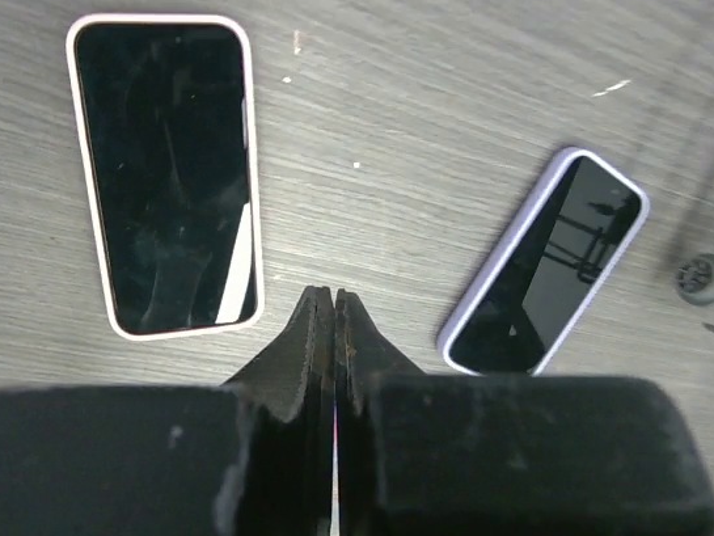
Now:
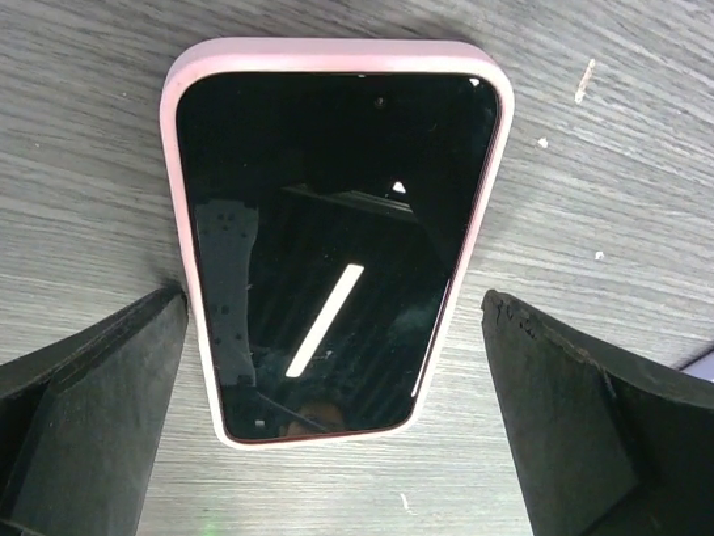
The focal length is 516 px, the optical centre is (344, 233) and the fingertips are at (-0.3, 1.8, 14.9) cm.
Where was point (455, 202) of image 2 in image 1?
[232, 102]
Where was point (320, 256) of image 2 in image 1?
[164, 146]
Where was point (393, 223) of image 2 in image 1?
[205, 123]
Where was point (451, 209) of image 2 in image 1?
[231, 107]
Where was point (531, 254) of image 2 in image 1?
[309, 163]
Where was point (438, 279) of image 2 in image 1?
[238, 161]
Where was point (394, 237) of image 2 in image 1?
[208, 134]
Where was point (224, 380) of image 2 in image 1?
[112, 255]
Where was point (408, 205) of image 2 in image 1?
[207, 107]
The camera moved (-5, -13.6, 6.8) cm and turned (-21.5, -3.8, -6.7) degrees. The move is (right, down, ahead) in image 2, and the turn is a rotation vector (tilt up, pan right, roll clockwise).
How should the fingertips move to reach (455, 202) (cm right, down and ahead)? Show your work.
Same point in image 1: (232, 102)
Lens distortion: small
Corrected for the turn = (232, 102) rotated by (21.5, 3.8, 6.7) degrees = (281, -148)
Parallax in y = -148 - 202 = -350 px
Pixels from centre = -148 - 233 = -381 px
Depth = (focal length · move down - pixels from centre · move ahead) / parallax = (516 · (-13.6) - (-381) · 6.8) / (-350) = (-7017.6 - (-2590.8)) / (-350) = -4426.8 / (-350) = 12.6 cm
Right of the camera = (x - centre x) · depth / focal length = (455 - 344) · 12.6 / 516 = 2.7 cm
Down from the camera = (y - centre y) · depth / focal length = (202 - 233) · 12.6 / 516 = -0.8 cm
Offset = (right, down, depth) - fingertips = (2.7, -0.8, 12.6) - (-0.3, 1.8, 14.9) = (3.0, -2.6, -2.3) cm
Between the fingers? no
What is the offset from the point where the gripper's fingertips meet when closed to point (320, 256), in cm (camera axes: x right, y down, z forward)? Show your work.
Same point in image 1: (164, 146)
Lens distortion: small
Corrected for the turn = (164, 146) rotated by (21.5, 3.8, 6.7) degrees = (202, -96)
Parallax in y = -96 - 256 = -352 px
Pixels from centre = -96 - 233 = -329 px
Depth = (focal length · move down - pixels from centre · move ahead) / parallax = (516 · (-13.6) - (-329) · 6.8) / (-352) = (-7017.6 - (-2237.2)) / (-352) = -4780.4 / (-352) = 13.6 cm
Right of the camera = (x - centre x) · depth / focal length = (320 - 344) · 13.6 / 516 = -0.6 cm
Down from the camera = (y - centre y) · depth / focal length = (256 - 233) · 13.6 / 516 = 0.6 cm
Offset = (right, down, depth) - fingertips = (-0.6, 0.6, 13.6) - (-0.3, 1.8, 14.9) = (-0.3, -1.2, -1.3) cm
Between the fingers? no
